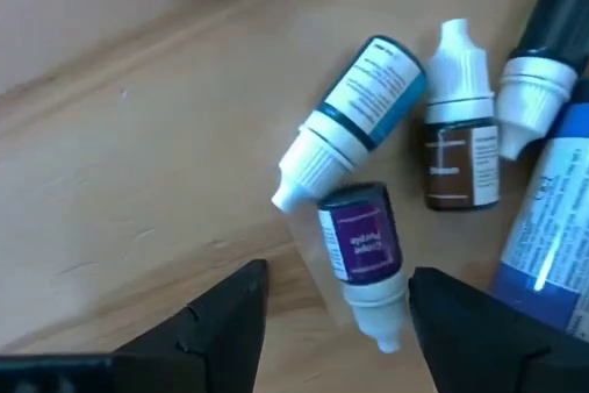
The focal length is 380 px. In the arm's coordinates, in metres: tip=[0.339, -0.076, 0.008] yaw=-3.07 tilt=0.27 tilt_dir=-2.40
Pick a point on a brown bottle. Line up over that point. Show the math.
Brown bottle: pixel (462, 145)
Where the gripper would land: (341, 278)
Offset right in the image ≈ 0.031 m
Offset up in the image ≈ 0.038 m
Image right, in the arm's axes = (cos(yaw), sin(yaw)) = (cos(-3.07), sin(-3.07)) = (-0.997, -0.072)
Image up, in the arm's axes = (-sin(yaw), cos(yaw)) = (0.072, -0.997)
Move = offset right × image right + offset up × image up = 0.031 × (-0.997, -0.072) + 0.038 × (0.072, -0.997) = (-0.028, -0.040) m
New position = tip + move = (0.339, -0.076) + (-0.028, -0.040) = (0.311, -0.116) m
Length of the move = √((-0.028)² + (-0.040)²) = 0.049 m
Lined up to begin with (within 0.02 m)? 0.049 ≥ 0.02, so no
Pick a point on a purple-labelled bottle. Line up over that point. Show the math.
Purple-labelled bottle: pixel (361, 250)
Where the gripper would land: (341, 278)
Offset right in the image ≈ 0.002 m
Offset up in the image ≈ 0.011 m
Image right, in the arm's axes = (cos(yaw), sin(yaw)) = (cos(-3.07), sin(-3.07)) = (-0.997, -0.072)
Image up, in the arm's axes = (-sin(yaw), cos(yaw)) = (0.072, -0.997)
Move = offset right × image right + offset up × image up = 0.002 × (-0.997, -0.072) + 0.011 × (0.072, -0.997) = (-0.001, -0.011) m
New position = tip + move = (0.339, -0.076) + (-0.001, -0.011) = (0.338, -0.087) m
Length of the move = √((-0.001)² + (-0.011)²) = 0.011 m
Lined up to begin with (within 0.02 m)? 0.011 < 0.02, so yes
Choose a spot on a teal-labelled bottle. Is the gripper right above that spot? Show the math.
Teal-labelled bottle: pixel (356, 99)
Where the gripper would land: (341, 278)
Offset right in the image ≈ 0.002 m
Offset up in the image ≈ 0.049 m
Image right, in the arm's axes = (cos(yaw), sin(yaw)) = (cos(-3.07), sin(-3.07)) = (-0.997, -0.072)
Image up, in the arm's axes = (-sin(yaw), cos(yaw)) = (0.072, -0.997)
Move = offset right × image right + offset up × image up = 0.002 × (-0.997, -0.072) + 0.049 × (0.072, -0.997) = (0.002, -0.049) m
New position = tip + move = (0.339, -0.076) + (0.002, -0.049) = (0.341, -0.125) m
Length of the move = √(0.002² + (-0.049)²) = 0.049 m
Lined up (within 0.02 m)? 0.049 ≥ 0.02, so no
